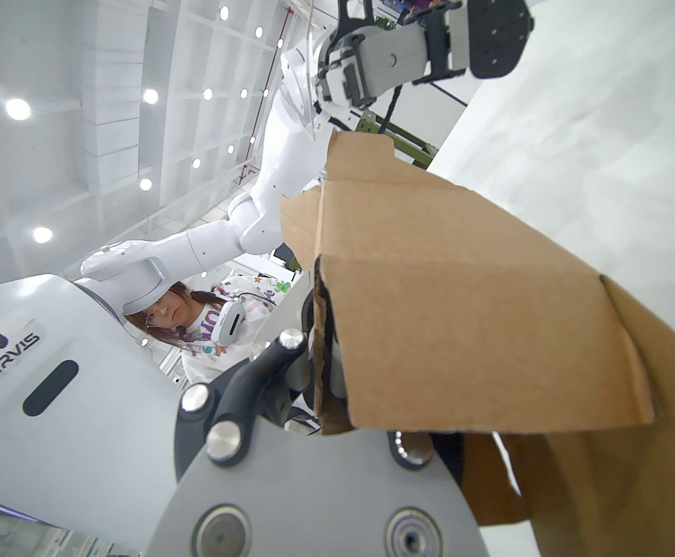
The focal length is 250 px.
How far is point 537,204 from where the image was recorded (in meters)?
0.23

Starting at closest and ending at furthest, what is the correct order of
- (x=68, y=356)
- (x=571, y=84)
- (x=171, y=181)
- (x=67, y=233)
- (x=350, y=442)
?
1. (x=350, y=442)
2. (x=571, y=84)
3. (x=68, y=356)
4. (x=67, y=233)
5. (x=171, y=181)

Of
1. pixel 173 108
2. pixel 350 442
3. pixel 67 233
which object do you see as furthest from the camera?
pixel 173 108

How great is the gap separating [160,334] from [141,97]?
4.74m

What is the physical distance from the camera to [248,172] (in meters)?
6.36

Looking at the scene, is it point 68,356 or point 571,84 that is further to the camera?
point 68,356

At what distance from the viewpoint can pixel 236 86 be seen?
498.6cm

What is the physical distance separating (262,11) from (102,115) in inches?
135.66

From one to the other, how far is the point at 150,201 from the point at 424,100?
17.215 feet

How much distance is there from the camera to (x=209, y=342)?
0.82 m

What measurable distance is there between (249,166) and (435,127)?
613.2 centimetres

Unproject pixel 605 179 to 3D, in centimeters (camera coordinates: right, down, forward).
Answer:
(21.1, -6.3, 18.1)

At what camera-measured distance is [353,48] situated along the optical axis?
17.9 cm

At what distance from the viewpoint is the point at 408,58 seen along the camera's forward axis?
19.1 centimetres

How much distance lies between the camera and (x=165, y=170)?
4.53 metres

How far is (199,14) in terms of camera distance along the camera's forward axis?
3561 mm

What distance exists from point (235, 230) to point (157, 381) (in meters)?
0.28

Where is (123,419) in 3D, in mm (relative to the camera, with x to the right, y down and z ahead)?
(-280, 211, 307)

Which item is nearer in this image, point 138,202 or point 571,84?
point 571,84

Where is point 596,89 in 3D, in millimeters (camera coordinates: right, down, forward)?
(243, -159, 209)

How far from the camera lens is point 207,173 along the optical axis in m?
5.57

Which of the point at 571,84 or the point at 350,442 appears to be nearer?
the point at 350,442

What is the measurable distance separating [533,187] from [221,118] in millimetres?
6173
